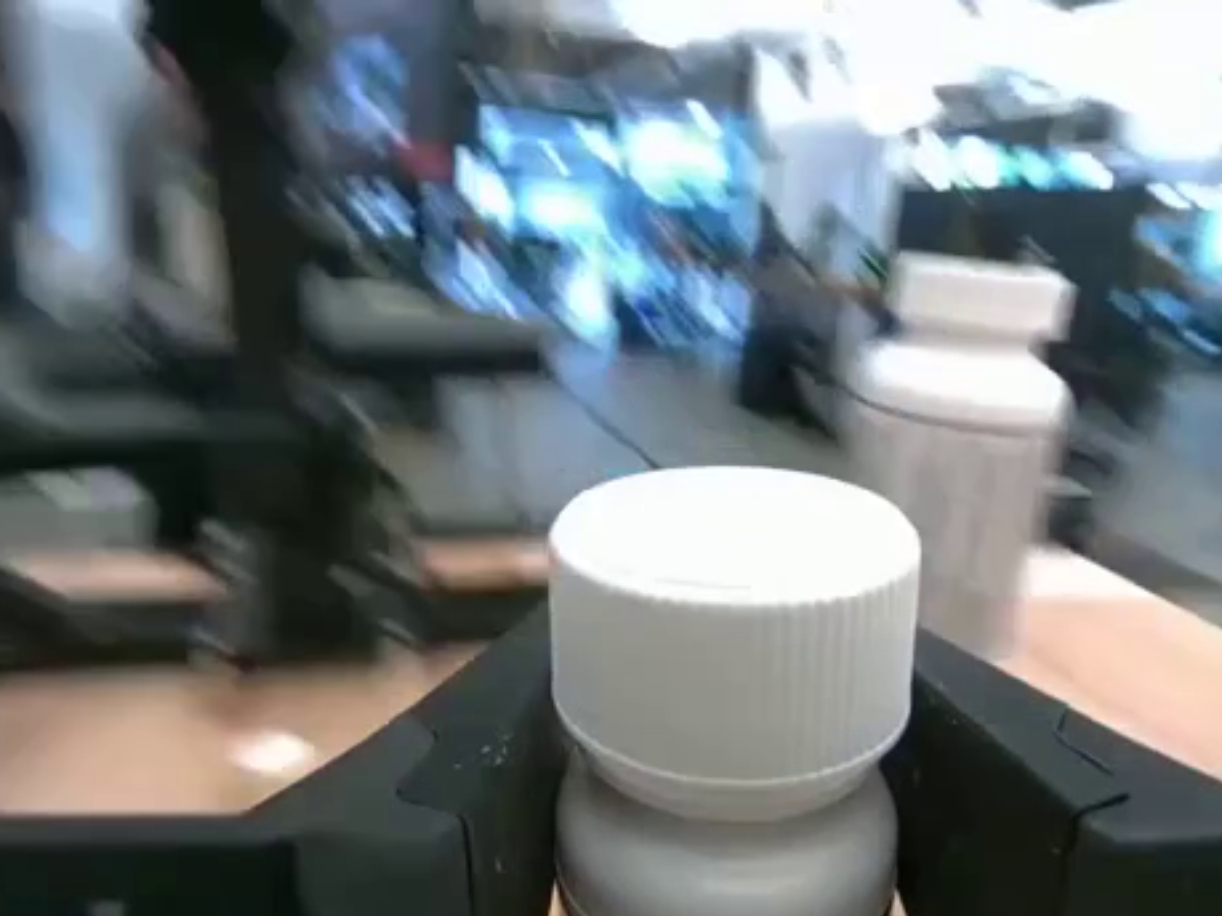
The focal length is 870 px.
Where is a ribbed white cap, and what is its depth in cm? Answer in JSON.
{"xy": [736, 571], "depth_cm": 7.1}
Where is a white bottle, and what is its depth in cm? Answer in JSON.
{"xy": [954, 403], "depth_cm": 25.8}
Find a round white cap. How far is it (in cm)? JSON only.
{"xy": [954, 294], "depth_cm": 26.3}
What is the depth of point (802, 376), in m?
4.982
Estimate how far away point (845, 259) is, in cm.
492.6
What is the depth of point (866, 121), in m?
4.761
